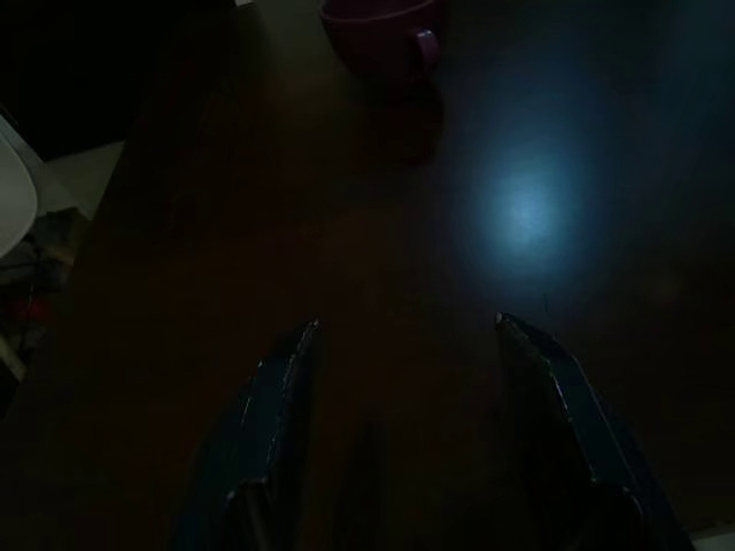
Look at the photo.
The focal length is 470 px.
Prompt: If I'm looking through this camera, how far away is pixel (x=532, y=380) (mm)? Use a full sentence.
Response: The camera sees pixel (x=532, y=380) at a depth of 90 mm.

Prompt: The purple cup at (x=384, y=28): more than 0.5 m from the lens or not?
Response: No

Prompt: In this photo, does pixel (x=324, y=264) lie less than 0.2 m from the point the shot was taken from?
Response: No

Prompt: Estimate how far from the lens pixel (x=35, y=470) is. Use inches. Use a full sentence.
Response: Measured from the camera, pixel (x=35, y=470) is 7.7 in away.

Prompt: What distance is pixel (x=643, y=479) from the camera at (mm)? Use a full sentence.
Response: From where the picture was taken, pixel (x=643, y=479) is about 66 mm away.

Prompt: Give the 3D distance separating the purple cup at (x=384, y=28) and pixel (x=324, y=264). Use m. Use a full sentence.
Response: Between the purple cup at (x=384, y=28) and pixel (x=324, y=264), the distance is 0.161 m.

